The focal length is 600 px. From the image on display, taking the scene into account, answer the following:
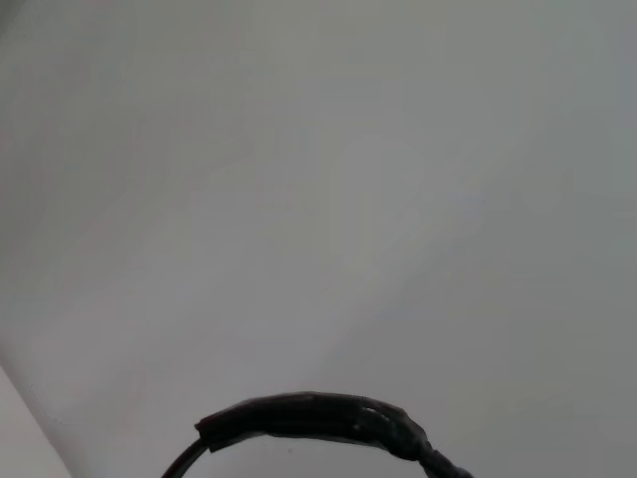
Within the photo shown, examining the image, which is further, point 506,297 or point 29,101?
point 29,101

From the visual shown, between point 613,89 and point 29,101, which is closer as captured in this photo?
point 613,89

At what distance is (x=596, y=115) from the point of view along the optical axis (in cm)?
44.4

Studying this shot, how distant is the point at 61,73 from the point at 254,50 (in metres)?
0.225

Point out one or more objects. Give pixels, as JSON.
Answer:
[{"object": "handle", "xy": [314, 417]}]

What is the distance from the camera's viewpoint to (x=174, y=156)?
0.570 metres

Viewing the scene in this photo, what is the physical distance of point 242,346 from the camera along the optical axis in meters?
0.493

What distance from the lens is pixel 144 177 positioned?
57.6 centimetres

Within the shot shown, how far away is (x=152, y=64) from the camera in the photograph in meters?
0.604

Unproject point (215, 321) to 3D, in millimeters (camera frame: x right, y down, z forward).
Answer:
(-93, 68, 509)

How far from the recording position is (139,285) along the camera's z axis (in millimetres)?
550

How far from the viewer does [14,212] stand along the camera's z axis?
61.6 cm

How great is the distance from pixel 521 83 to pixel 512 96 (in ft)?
0.041

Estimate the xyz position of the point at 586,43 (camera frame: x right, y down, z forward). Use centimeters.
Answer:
(20.0, -15.1, 46.7)

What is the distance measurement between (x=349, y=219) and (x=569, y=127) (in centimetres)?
17.8

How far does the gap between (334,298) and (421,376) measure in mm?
92

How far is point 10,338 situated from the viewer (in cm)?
58.6
